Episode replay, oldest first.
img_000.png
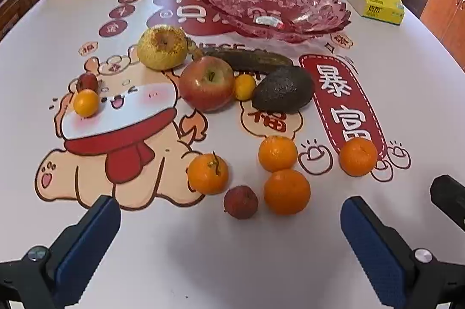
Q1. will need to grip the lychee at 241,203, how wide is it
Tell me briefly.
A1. Roughly 32 millimetres.

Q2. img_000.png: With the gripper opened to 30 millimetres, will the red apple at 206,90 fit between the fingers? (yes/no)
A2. No

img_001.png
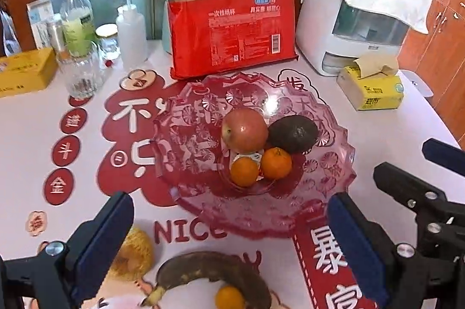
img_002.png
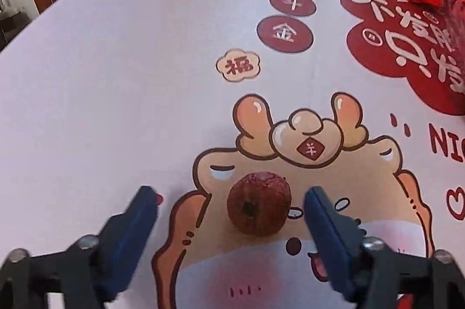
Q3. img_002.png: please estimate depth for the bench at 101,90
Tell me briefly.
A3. Estimated at 186 millimetres.

